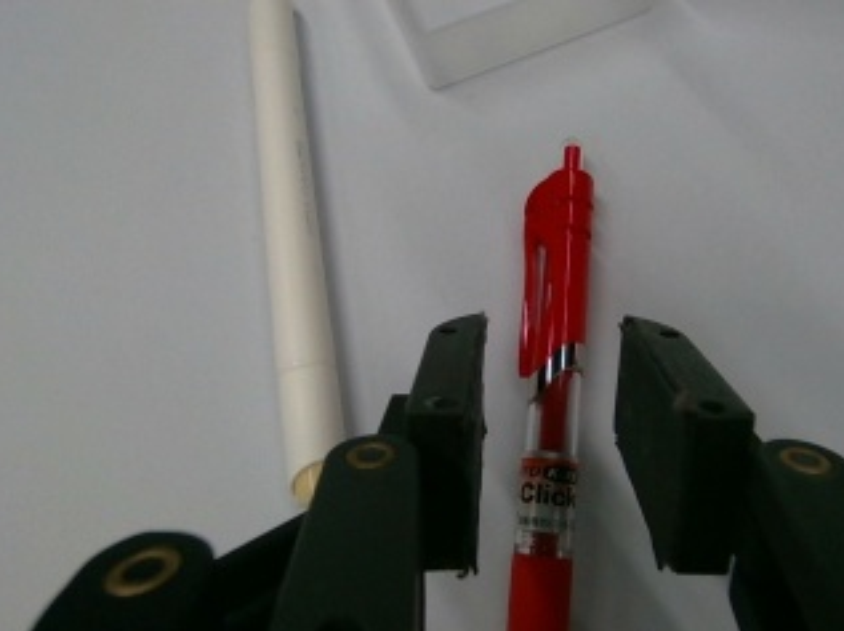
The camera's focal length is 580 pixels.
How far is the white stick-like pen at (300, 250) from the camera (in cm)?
13.1
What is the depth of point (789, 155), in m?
0.144
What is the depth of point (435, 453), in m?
0.073
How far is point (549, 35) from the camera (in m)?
0.162
